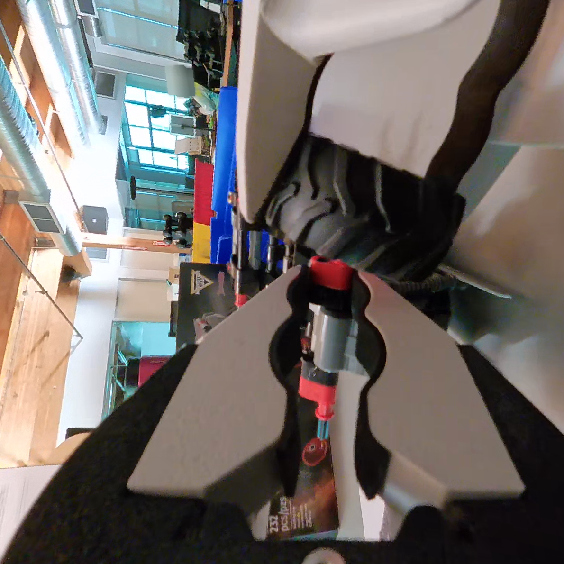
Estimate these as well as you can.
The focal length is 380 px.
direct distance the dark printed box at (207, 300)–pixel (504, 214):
11.7 inches
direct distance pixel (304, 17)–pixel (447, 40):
7.1 inches
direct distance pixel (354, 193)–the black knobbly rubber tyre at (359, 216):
0.2 inches
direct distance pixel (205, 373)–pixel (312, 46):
2.8 inches
